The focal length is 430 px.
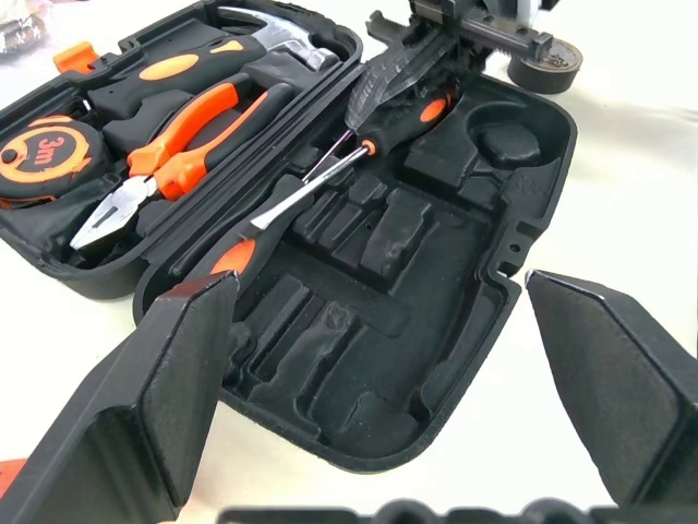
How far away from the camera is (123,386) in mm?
60

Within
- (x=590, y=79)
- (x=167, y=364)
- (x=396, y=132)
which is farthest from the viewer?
(x=590, y=79)

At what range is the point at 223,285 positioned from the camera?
0.094 m

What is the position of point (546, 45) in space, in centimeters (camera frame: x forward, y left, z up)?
(20.1, -9.4, 10.4)

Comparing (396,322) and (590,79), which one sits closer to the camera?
(396,322)

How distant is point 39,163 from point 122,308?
0.304ft

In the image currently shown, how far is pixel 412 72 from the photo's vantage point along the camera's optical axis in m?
0.225

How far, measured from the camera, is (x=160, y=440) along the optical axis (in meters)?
0.063

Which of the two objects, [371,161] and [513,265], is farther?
[371,161]

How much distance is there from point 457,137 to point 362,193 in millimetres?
73

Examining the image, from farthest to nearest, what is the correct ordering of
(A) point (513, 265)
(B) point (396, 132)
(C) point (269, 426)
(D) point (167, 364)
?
(B) point (396, 132) > (A) point (513, 265) > (C) point (269, 426) > (D) point (167, 364)

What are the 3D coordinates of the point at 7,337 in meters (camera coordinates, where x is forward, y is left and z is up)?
(0.200, 0.163, -0.035)

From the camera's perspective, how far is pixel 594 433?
2.96 inches

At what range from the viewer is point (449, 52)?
9.17 inches

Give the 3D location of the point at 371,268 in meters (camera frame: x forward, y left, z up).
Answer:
(0.205, -0.010, -0.002)

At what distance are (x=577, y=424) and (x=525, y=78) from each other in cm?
30.7

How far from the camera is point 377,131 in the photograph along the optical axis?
0.237 meters

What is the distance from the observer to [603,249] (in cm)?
23.6

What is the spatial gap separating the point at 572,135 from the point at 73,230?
0.904 feet

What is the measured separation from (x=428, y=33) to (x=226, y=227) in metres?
0.148

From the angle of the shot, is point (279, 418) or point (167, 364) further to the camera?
point (279, 418)

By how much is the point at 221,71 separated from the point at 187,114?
51 mm

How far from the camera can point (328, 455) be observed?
152 millimetres
